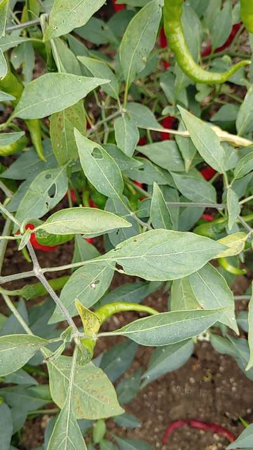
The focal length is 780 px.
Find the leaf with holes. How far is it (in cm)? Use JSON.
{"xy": [99, 167], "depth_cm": 58.5}
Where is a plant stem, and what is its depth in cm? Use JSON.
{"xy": [49, 288], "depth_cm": 55.6}
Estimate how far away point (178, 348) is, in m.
0.733
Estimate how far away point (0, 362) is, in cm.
55.7
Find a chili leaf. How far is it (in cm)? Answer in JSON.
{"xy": [169, 327], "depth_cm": 54.8}
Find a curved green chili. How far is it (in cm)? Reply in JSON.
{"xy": [121, 309], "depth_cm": 70.8}
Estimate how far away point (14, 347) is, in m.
0.559
